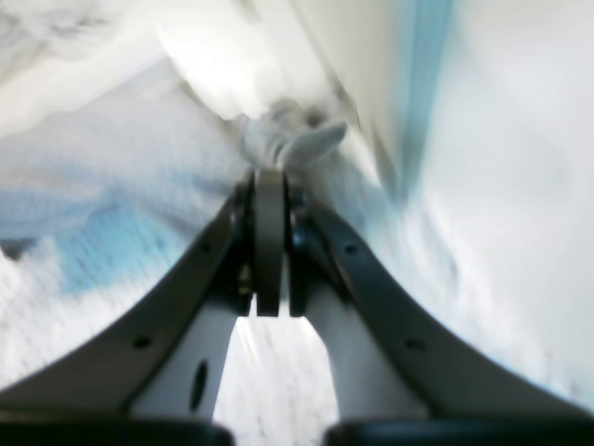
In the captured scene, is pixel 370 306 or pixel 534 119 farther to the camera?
pixel 534 119

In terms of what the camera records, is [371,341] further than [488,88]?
No

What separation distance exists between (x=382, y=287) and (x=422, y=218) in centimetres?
37.8

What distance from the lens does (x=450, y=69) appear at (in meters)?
0.48

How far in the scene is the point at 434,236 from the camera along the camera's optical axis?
0.41m

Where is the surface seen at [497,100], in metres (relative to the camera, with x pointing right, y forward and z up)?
(0.255, 0.446, 0.157)

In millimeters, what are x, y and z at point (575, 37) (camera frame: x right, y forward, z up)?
(349, 441, 233)

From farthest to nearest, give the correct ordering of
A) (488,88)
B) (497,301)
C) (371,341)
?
1. (488,88)
2. (497,301)
3. (371,341)

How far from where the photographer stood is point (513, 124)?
431 millimetres

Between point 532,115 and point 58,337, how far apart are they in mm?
733

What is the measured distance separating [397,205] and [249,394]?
29.5 centimetres

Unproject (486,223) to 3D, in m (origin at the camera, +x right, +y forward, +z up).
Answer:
(0.218, 0.404, -0.001)

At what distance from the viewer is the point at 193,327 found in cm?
6.3

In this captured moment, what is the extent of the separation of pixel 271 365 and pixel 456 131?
14.86 inches

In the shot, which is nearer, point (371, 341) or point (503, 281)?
point (371, 341)

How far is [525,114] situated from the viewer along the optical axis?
0.43 meters

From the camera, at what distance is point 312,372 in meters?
0.40

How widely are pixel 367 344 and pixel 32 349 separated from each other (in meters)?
0.65

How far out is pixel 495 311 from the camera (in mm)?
370

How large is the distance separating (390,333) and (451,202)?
40.2cm

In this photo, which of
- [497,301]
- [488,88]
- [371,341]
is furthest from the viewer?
[488,88]

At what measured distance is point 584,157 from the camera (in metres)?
0.40

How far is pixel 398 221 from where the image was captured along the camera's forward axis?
0.43 meters
